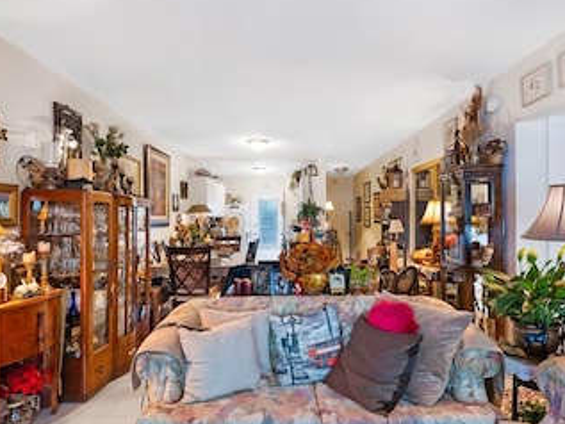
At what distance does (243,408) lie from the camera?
225cm

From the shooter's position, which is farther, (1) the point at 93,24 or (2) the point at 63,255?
(2) the point at 63,255

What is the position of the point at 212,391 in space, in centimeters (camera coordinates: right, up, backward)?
(-35, -91, -236)

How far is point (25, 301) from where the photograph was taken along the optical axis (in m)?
2.84

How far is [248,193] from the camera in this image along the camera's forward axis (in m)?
12.1

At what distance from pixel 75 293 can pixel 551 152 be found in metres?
3.88

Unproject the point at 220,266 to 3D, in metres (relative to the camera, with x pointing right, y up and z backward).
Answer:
(-0.96, -0.82, -7.03)

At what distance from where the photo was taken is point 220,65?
3.48 metres

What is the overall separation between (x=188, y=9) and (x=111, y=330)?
2.77m

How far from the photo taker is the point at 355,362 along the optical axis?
242cm

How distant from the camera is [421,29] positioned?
2762 millimetres

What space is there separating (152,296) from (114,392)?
61.0 inches

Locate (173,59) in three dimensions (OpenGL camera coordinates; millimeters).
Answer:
(-835, 1190, -3363)

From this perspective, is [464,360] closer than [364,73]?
Yes

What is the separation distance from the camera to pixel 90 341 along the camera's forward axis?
3561mm

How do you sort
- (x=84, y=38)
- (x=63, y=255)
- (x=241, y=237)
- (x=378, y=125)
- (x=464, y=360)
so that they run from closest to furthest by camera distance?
(x=464, y=360) < (x=84, y=38) < (x=63, y=255) < (x=378, y=125) < (x=241, y=237)

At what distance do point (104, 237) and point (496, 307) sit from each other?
3.07m

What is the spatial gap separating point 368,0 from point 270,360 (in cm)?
213

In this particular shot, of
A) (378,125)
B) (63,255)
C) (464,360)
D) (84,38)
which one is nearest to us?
(464,360)

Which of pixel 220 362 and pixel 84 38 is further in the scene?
pixel 84 38

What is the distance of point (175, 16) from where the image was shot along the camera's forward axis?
8.51 ft

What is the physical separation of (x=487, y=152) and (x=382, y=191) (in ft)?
13.3

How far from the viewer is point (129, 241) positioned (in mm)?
4251
